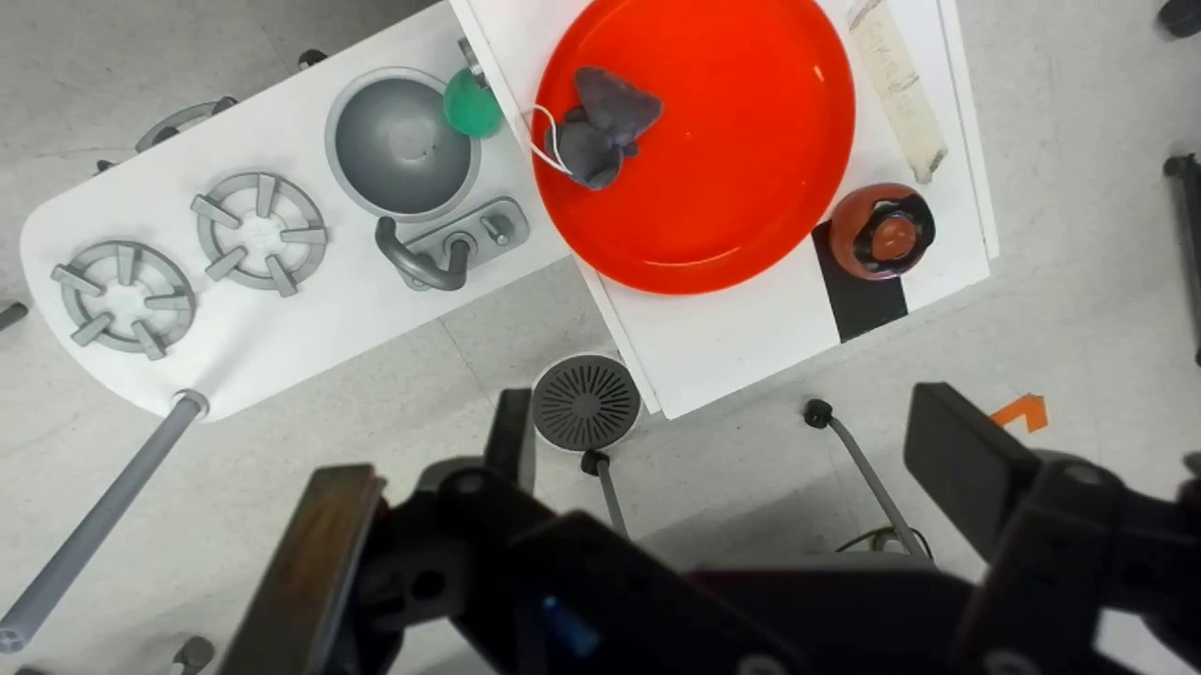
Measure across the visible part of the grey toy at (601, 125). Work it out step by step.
True size ~ 5.8 cm
Endpoints: (574, 179), (625, 81)
Size in the image = sqrt((625 - 574)**2 + (179 - 81)**2) = 110 px
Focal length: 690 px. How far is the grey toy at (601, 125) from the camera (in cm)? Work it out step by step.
Depth = focal length * true size / size in the image = 690 * 5.8 / 110 = 36.4 cm
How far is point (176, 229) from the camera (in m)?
0.74
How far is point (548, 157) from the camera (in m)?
0.37
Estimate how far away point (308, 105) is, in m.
0.71
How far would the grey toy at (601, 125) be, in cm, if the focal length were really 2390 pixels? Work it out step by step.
Depth = focal length * true size / size in the image = 2390 * 5.8 / 110 = 126.0 cm
